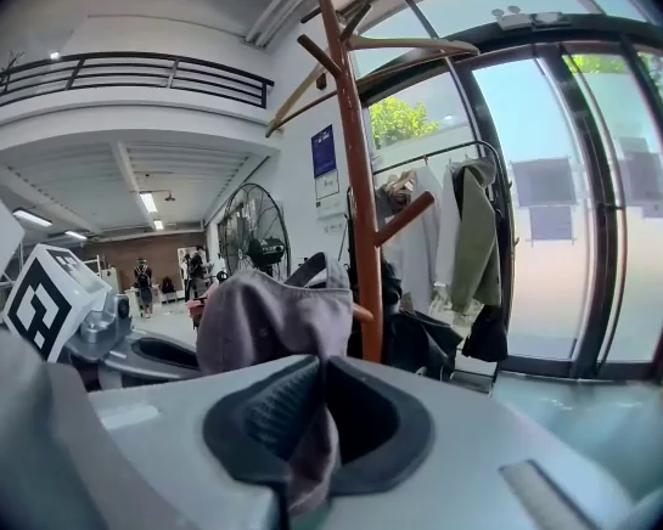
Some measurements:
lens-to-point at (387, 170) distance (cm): 113.4
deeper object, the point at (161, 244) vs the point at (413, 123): point at (161, 244)
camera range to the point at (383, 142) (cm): 148.4
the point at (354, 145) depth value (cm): 22.8
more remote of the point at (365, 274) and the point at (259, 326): point at (365, 274)
